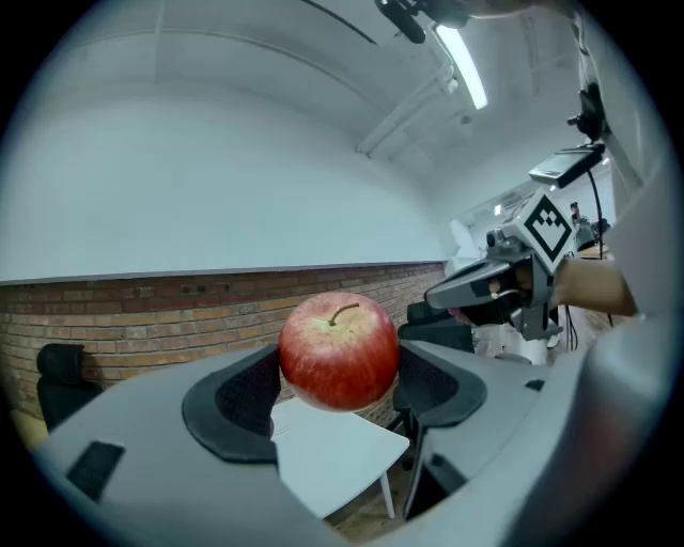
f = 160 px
(1) Tell me the distance from the camera to the apple at [340, 353]. Roughly is fine. Use a full sentence.
Solution: The estimated depth of the apple at [340, 353] from the camera is 67 millimeters.
(2) Guess how far point [390, 178] is from the lens. Roughly is fine. Use a full sentence.
Solution: Relative to the camera, point [390, 178] sits at a depth of 1873 millimeters.
(3) Checking: how far is point [222, 297] from my camera right now? Roughly is fine. Use a full sentence.
Solution: Point [222, 297] has a depth from the camera of 641 millimeters.
(4) is point [309, 370] closer than 200 millimeters to the camera
Reply YES or NO.
Solution: YES.
(5) how far away is point [261, 178] from the camera in this shot
Roughly is fine. Use a full sentence.
Solution: Relative to the camera, point [261, 178] sits at a depth of 767 millimeters.
